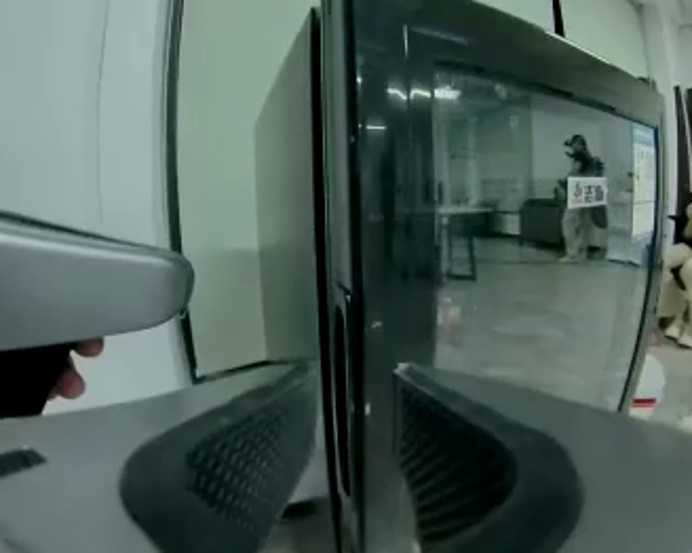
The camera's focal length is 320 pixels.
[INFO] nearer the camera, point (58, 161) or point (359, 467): Point (359, 467)
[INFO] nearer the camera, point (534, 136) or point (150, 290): Point (150, 290)
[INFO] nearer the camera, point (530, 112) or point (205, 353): Point (530, 112)
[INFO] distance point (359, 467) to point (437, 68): 22 cm
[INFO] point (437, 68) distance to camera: 13 cm
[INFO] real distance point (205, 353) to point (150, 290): 81 cm
